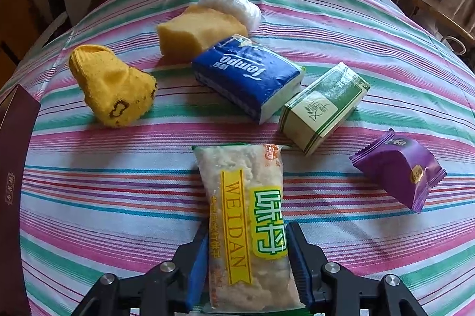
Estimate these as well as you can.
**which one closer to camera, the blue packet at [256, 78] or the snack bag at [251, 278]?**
snack bag

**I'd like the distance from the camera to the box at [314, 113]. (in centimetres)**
12.1

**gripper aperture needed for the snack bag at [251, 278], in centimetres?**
3.9

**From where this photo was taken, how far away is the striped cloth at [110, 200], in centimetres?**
13.2

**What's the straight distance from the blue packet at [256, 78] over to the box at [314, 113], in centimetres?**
4.7

